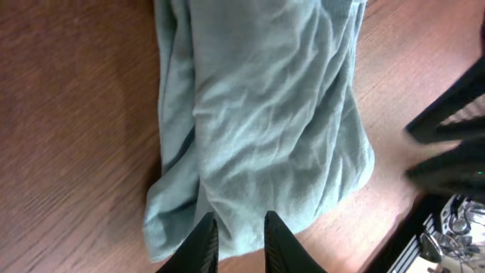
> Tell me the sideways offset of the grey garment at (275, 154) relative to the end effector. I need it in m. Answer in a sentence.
The sideways correction needed to align the end effector with the grey garment is 0.021 m right.
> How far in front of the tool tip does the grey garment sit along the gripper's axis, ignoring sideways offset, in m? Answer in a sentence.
Along the tool axis, the grey garment sits beyond the tool tip by 0.062 m.
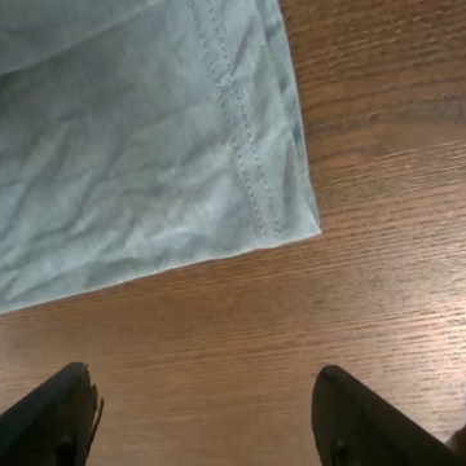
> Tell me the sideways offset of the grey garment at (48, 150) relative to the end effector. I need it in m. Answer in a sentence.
The sideways correction needed to align the end effector with the grey garment at (48, 150) is 0.062 m left.
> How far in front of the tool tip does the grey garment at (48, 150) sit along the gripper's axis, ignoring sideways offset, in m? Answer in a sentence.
Along the tool axis, the grey garment at (48, 150) sits beyond the tool tip by 0.093 m.
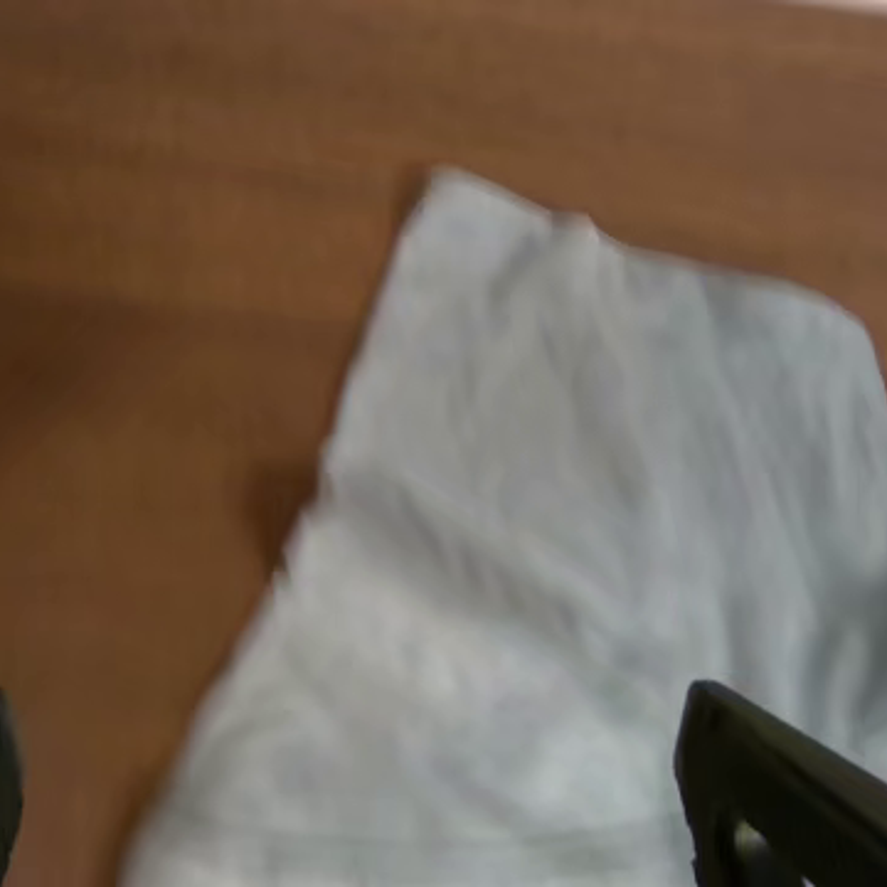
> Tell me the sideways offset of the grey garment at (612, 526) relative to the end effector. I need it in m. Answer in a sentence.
The sideways correction needed to align the end effector with the grey garment is 0.075 m right.
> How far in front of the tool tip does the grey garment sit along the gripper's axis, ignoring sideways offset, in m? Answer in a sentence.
Along the tool axis, the grey garment sits beyond the tool tip by 0.128 m.
